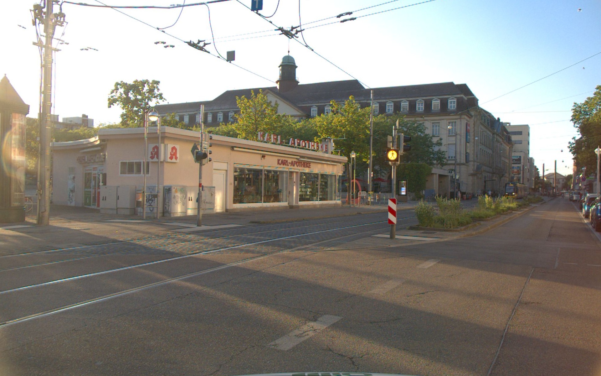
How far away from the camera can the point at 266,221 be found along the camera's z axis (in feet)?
68.7

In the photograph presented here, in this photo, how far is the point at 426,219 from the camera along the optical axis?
19.2m

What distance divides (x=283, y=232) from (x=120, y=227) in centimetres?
539

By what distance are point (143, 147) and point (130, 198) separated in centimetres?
244

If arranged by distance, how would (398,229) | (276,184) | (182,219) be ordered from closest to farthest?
(398,229)
(182,219)
(276,184)

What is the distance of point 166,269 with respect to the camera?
28.0ft

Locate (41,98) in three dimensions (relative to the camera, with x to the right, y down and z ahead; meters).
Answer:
(-9.40, -2.93, 18.00)

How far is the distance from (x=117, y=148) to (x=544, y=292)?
22242 millimetres

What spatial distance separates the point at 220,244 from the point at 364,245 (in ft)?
11.6

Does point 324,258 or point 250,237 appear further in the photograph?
point 250,237

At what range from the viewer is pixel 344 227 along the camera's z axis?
739 inches

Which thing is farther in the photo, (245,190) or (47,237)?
(245,190)

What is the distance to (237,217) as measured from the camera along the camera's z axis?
75.1 ft

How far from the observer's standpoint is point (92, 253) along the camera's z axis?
34.1 ft

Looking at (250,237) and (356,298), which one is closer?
(356,298)

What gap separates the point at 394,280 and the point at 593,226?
62.7 feet

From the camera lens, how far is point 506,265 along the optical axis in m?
10.2

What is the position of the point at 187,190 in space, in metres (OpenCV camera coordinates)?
(-5.74, 0.25, 24.56)

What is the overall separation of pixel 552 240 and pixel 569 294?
9.13 metres

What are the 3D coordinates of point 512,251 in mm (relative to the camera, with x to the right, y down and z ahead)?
(5051, 1552, 12330)

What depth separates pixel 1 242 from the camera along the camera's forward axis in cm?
1227

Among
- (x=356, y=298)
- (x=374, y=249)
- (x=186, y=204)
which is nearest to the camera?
(x=356, y=298)

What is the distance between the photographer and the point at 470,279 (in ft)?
27.7
